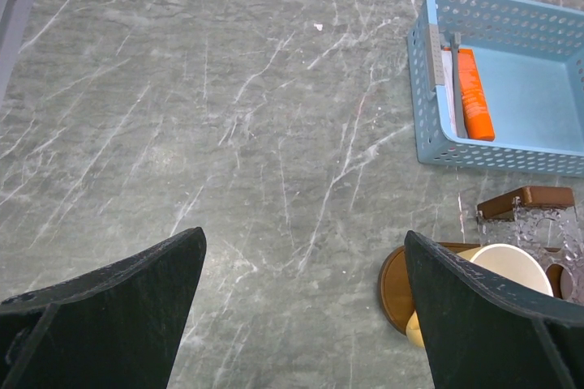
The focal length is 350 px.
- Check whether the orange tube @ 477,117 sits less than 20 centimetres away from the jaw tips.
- No.
